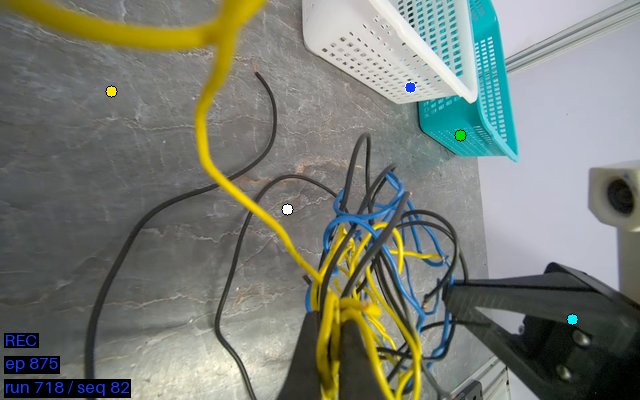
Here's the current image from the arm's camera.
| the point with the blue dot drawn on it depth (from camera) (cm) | 29.8 |
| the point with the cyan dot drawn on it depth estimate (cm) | 11.7 |
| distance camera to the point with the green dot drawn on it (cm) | 40.0 |
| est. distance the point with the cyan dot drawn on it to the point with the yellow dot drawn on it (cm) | 29.0 |
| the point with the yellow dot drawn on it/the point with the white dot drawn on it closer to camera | point with the yellow dot drawn on it |
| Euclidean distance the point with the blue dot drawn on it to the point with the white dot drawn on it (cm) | 22.6 |
